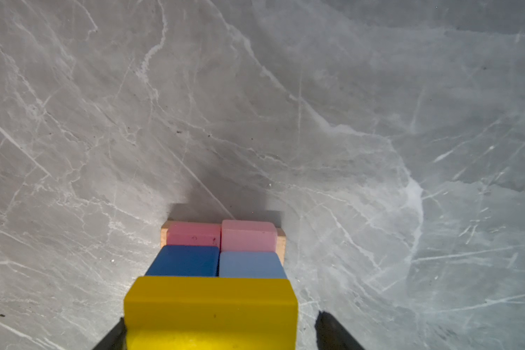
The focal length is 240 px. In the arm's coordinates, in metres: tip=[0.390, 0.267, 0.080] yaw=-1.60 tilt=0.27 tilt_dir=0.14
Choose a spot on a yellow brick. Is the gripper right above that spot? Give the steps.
Yellow brick: at (210, 325)
Going straight down, the gripper lands at: (225, 325)
Error right in the image ≈ -0.005 m
Error up in the image ≈ 0.009 m
Image right, in the arm's axes = (cos(yaw), sin(yaw)) = (cos(-1.60), sin(-1.60)) = (-0.029, -1.000)
Image up, in the arm's axes = (-sin(yaw), cos(yaw)) = (1.000, -0.029)
Move = error right × image right + error up × image up = -0.005 × (-0.029, -1.000) + 0.009 × (1.000, -0.029) = (0.009, 0.005) m
Goal = tip + move = (0.390, 0.267) + (0.009, 0.005) = (0.399, 0.272) m
Distance to move = √(0.009² + 0.005²) = 0.010 m
Lined up (within 0.02 m)? 0.010 < 0.02, so yes
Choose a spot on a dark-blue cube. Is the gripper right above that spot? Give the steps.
Dark-blue cube: at (184, 261)
Going straight down, the gripper lands at: (225, 325)
Error right in the image ≈ -0.019 m
Error up in the image ≈ 0.016 m
Image right, in the arm's axes = (cos(yaw), sin(yaw)) = (cos(-1.60), sin(-1.60)) = (-0.029, -1.000)
Image up, in the arm's axes = (-sin(yaw), cos(yaw)) = (1.000, -0.029)
Move = error right × image right + error up × image up = -0.019 × (-0.029, -1.000) + 0.016 × (1.000, -0.029) = (0.017, 0.019) m
Goal = tip + move = (0.390, 0.267) + (0.017, 0.019) = (0.407, 0.286) m
Distance to move = √(0.017² + 0.019²) = 0.025 m
Lined up (within 0.02 m)? 0.025 ≥ 0.02, so no
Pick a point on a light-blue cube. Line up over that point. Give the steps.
Light-blue cube: at (251, 264)
Going straight down, the gripper lands at: (225, 325)
Error right in the image ≈ 0.012 m
Error up in the image ≈ 0.014 m
Image right, in the arm's axes = (cos(yaw), sin(yaw)) = (cos(-1.60), sin(-1.60)) = (-0.029, -1.000)
Image up, in the arm's axes = (-sin(yaw), cos(yaw)) = (1.000, -0.029)
Move = error right × image right + error up × image up = 0.012 × (-0.029, -1.000) + 0.014 × (1.000, -0.029) = (0.014, -0.012) m
Goal = tip + move = (0.390, 0.267) + (0.014, -0.012) = (0.404, 0.255) m
Distance to move = √(0.014² + (-0.012)²) = 0.018 m
Lined up already (within 0.02 m)? 0.018 < 0.02, so yes
